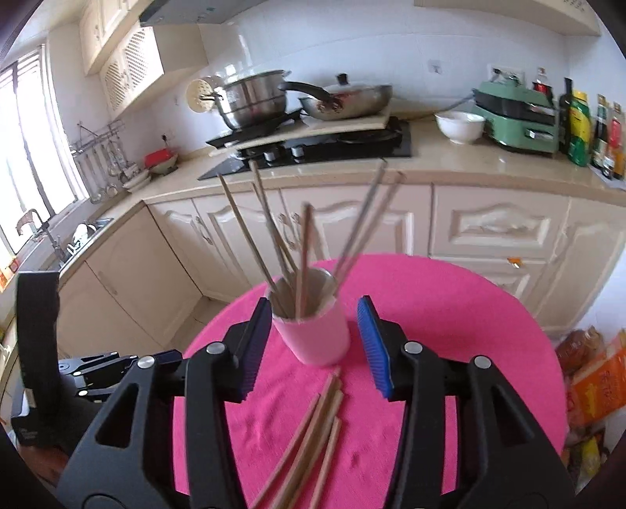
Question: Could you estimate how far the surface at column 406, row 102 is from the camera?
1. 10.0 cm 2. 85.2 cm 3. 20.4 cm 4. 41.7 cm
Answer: 2

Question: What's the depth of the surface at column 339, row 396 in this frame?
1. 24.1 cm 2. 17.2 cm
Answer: 1

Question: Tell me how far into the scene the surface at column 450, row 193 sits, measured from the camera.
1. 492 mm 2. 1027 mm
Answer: 1

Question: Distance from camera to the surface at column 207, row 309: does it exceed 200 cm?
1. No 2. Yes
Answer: 1

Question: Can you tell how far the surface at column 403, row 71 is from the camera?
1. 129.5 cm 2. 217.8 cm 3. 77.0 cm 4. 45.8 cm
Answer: 3

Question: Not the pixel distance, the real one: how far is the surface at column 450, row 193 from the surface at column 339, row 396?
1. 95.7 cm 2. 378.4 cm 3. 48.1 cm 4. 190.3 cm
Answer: 3

